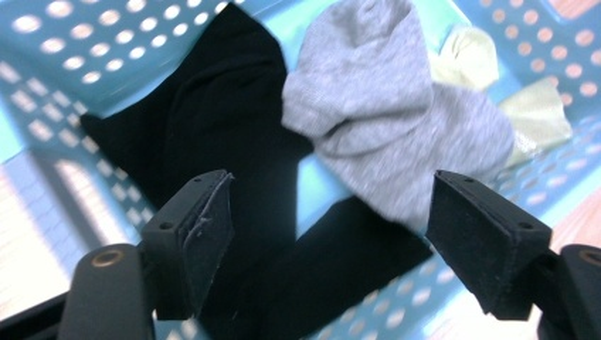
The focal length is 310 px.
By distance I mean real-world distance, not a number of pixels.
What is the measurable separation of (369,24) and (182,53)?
0.122 metres

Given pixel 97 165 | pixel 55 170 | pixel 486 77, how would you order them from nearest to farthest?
pixel 55 170
pixel 97 165
pixel 486 77

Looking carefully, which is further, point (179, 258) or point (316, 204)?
point (316, 204)

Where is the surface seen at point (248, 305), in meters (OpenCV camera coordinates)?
(-0.028, 0.074, 0.167)

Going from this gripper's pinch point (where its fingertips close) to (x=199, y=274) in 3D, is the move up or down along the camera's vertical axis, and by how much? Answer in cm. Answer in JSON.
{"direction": "down", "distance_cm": 1.9}

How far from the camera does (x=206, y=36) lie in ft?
0.652

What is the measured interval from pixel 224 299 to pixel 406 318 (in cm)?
9.6

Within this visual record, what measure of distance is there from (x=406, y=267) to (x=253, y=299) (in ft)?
0.279

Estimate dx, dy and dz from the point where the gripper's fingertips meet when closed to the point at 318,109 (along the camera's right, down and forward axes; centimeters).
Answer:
(0.0, -4.2, 6.0)

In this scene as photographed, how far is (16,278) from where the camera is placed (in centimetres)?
17.9

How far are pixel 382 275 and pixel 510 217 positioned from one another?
103 millimetres

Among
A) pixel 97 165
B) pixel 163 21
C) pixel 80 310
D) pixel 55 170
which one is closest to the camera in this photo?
pixel 80 310

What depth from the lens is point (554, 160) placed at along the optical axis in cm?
16.9

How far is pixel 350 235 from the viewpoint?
0.630 ft

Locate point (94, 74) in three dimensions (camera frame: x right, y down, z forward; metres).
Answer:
(-0.121, -0.056, 0.179)

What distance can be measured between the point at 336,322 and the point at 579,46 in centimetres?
22.1

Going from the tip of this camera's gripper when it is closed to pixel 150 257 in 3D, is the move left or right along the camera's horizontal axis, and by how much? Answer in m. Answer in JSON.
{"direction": "left", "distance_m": 0.042}

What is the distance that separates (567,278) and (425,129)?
12.1cm

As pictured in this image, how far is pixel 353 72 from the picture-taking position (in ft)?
0.585

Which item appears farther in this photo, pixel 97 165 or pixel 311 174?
pixel 311 174

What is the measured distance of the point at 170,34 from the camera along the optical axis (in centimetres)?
18.8

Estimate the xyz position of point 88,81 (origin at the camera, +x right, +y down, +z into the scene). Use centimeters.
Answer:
(-12.5, -5.2, 18.0)

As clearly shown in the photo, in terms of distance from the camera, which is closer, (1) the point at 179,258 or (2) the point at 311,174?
(1) the point at 179,258

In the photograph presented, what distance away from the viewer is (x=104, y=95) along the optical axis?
0.194 metres

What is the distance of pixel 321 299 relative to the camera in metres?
0.170

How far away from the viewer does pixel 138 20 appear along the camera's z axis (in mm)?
167

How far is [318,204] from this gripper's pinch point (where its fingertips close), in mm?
90
